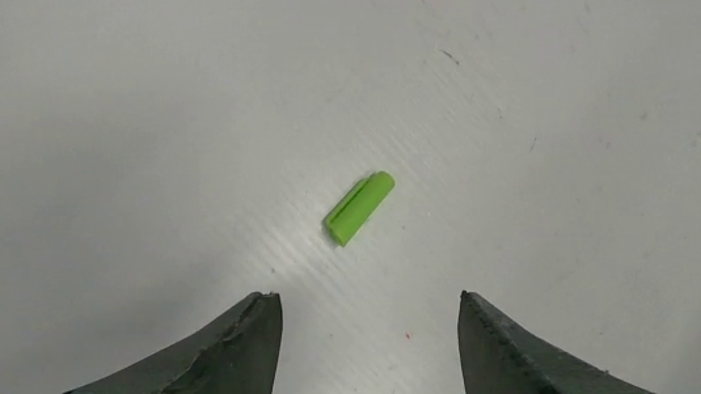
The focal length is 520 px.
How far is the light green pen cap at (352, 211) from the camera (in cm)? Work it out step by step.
Actual span ≈ 4.1 cm
Edge pixels: (331, 236), (385, 173)
Span in the image = sqrt((385 - 331)^2 + (236 - 173)^2) = 83 px
Distance from the camera = focal length * actual span / span in the image = 520 * 4.1 / 83 = 25.7 cm
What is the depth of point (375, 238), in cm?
25.7
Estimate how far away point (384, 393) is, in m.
0.26
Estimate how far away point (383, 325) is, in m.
0.26
